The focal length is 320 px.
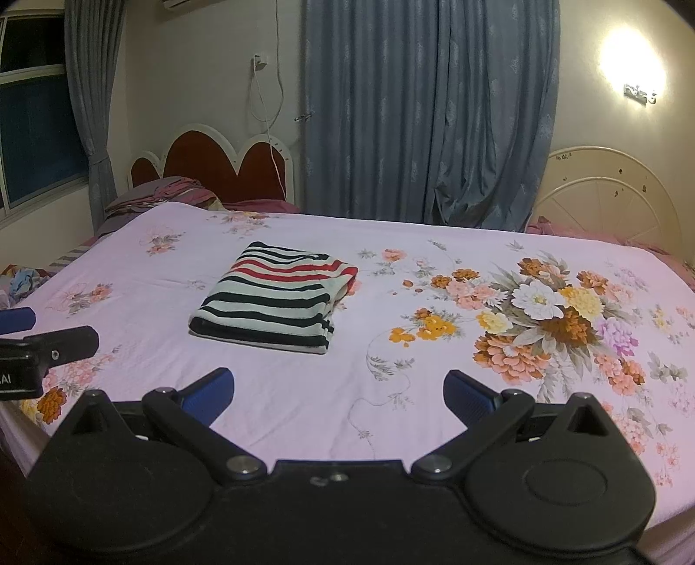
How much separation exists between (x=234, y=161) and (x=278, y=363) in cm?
188.9

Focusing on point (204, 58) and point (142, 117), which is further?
point (142, 117)

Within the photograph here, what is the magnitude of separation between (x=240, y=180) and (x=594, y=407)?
7.165 feet

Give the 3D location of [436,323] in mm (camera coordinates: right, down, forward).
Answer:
(152, 42, 502)

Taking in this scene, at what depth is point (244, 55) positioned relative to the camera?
1.59 meters

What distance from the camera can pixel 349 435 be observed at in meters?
0.33

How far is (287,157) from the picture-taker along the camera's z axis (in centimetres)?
186.6

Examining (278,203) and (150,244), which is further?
(278,203)

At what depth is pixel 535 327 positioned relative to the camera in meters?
0.48

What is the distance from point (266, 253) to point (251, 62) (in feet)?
5.83

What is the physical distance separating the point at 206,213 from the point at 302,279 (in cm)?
58.9

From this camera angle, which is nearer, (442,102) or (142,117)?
(442,102)

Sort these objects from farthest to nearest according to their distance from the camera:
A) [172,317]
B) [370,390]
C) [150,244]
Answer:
[150,244] → [172,317] → [370,390]

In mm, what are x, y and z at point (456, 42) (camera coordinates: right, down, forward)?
(622, -1385, 1269)

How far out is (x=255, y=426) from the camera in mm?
339

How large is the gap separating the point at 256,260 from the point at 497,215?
155.8 cm

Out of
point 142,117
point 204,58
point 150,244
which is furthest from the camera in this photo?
point 142,117

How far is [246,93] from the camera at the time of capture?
1.73 meters

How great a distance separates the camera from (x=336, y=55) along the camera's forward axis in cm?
145.8

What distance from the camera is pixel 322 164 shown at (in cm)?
181.8

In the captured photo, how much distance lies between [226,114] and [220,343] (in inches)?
77.16

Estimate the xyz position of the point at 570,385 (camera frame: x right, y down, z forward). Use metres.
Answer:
(0.323, 0.125, 0.359)

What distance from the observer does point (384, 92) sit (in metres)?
1.52
